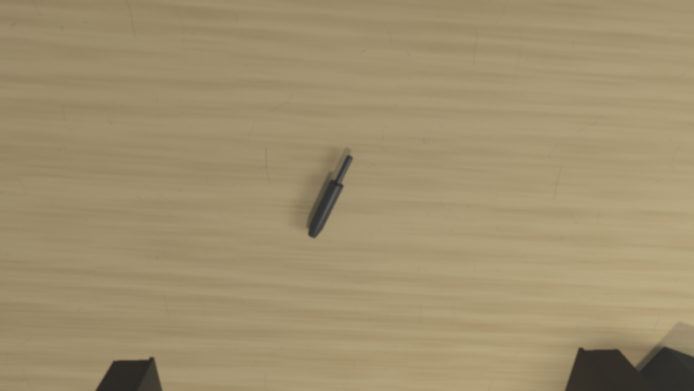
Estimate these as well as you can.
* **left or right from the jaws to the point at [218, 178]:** Left.
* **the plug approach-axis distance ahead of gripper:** 5.7 inches.
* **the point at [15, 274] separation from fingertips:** 10.5 inches.
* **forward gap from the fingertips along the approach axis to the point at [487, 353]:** 6.1 inches.
